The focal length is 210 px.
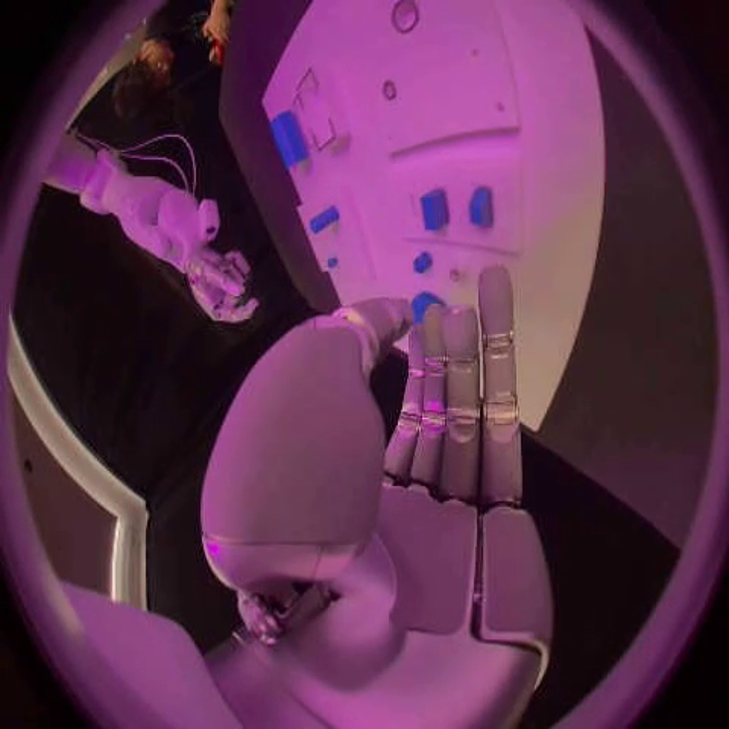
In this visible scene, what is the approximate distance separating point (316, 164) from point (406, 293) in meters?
0.181

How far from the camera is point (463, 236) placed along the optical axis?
0.463 ft

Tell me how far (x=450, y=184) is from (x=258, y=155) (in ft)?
1.310

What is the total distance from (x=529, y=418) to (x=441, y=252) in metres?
0.181

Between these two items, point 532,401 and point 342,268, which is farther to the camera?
point 342,268

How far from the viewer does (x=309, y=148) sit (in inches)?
7.78

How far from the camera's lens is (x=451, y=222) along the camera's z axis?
14.1cm

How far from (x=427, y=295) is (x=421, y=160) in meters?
0.117

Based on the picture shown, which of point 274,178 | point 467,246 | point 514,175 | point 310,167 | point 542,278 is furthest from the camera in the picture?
point 274,178

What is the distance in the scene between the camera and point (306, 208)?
0.954 feet

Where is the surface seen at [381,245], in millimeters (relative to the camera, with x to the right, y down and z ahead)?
(18, -113, 227)

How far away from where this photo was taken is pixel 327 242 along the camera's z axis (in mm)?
304

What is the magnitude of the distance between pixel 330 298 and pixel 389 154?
1.054ft

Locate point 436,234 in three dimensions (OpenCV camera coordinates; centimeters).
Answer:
(6.1, -9.1, 16.0)

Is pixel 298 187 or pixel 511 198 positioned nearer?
pixel 511 198

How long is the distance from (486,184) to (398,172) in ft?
0.259

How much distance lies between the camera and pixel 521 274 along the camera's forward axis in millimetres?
126

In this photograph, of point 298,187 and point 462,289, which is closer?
point 462,289

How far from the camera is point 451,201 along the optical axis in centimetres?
13.0

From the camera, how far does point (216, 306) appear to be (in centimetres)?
29.7

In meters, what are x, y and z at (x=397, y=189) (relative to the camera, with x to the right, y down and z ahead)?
(0.028, -0.130, 0.162)

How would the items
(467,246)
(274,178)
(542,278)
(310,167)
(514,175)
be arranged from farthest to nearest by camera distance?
(274,178) > (310,167) > (467,246) > (542,278) > (514,175)

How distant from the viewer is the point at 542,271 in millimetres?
110
